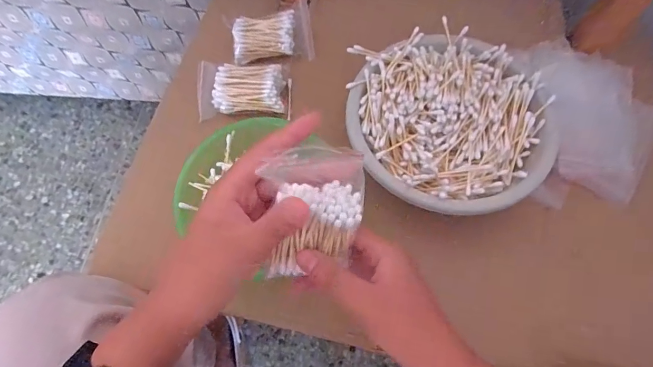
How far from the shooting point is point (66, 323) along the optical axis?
0.27m

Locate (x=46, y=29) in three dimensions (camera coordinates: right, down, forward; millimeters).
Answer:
(-529, -290, 727)

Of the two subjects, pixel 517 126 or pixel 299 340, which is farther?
pixel 299 340

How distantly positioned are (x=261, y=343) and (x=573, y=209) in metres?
0.61

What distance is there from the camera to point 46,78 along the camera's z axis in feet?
2.89

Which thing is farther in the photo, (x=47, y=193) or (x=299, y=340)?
(x=47, y=193)

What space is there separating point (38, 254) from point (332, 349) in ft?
2.24

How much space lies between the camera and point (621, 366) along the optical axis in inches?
14.05

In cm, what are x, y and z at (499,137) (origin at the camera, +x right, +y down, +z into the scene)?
(16.7, -4.4, 37.4)

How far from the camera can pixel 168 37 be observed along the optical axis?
2.420 feet

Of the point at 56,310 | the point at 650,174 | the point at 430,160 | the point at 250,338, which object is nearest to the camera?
the point at 56,310

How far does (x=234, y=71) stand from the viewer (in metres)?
0.46

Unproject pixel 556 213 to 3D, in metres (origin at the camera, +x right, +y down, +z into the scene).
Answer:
(0.240, 0.032, 0.405)

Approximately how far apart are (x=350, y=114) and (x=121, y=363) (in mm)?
273

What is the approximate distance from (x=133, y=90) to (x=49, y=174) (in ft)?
0.98

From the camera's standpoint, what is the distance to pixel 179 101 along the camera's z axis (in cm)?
48.5

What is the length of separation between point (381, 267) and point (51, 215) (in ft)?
3.05

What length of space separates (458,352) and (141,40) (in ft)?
2.53

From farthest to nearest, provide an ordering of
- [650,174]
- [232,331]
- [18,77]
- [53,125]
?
[53,125] > [18,77] > [232,331] > [650,174]

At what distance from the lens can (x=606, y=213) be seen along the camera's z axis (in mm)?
404

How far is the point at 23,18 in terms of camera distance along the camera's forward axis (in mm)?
703

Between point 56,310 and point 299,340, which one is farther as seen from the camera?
point 299,340

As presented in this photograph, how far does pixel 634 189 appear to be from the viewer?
16.08 inches
